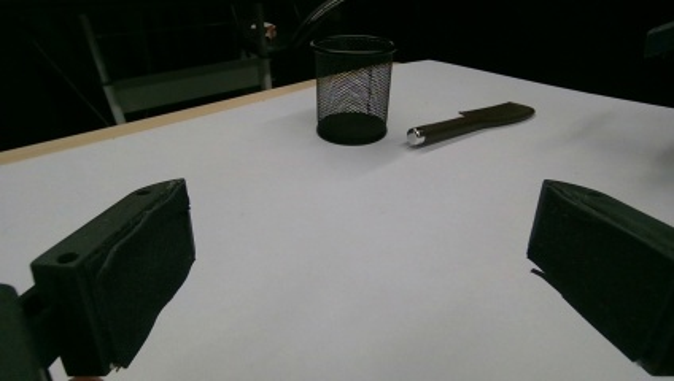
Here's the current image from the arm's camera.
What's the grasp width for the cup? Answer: 76 millimeters
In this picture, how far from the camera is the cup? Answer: 327 millimeters
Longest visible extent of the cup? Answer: 128 millimeters
